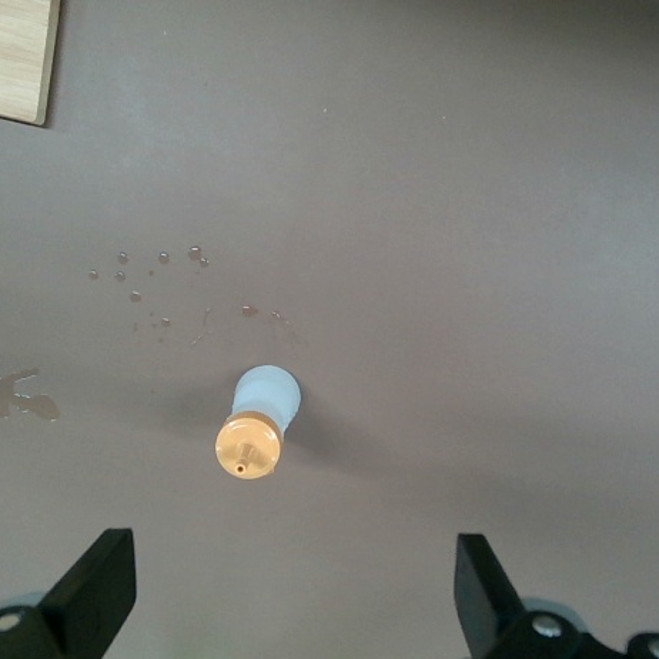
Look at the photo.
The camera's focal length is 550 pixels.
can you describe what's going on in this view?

a light blue bottle with a yellow-orange cap is on a plain grey surface, with drops and a small puddle of liquid nearby. a corner of a pale wooden-looking piece shows at the top left. the black gripper fingers reach in from the bottom and aren't holding anything.

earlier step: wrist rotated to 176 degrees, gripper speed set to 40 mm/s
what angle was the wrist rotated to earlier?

the wrist was rotated to 176 degrees.

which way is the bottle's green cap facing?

the cap isn't green, it's yellow-orange, and it's facing toward the gripper side of the view.

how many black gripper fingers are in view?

two fingers

Align with the point at (260, 424): left or right?

left

